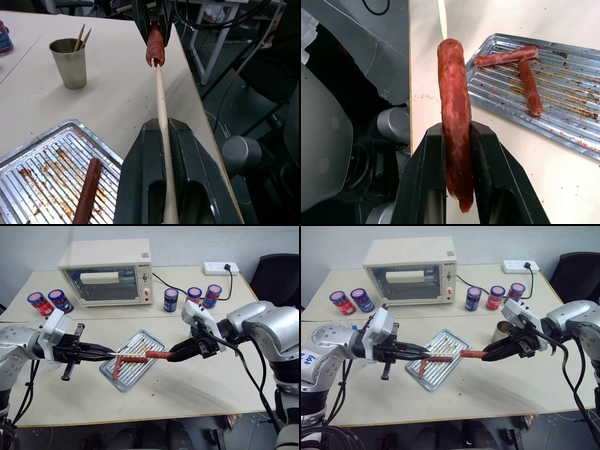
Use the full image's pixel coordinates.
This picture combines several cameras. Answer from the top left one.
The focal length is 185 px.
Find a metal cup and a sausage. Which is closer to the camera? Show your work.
Metal cup: pixel (69, 63), depth ≈ 33.8 cm
Sausage: pixel (155, 43), depth ≈ 16.6 cm
Comparison: 16.6 < 33.8
Closer to the camera: sausage
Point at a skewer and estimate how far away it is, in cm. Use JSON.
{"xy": [160, 93], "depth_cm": 11.4}
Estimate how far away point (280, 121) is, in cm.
61.6
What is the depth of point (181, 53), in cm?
53.5
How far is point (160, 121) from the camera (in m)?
0.095
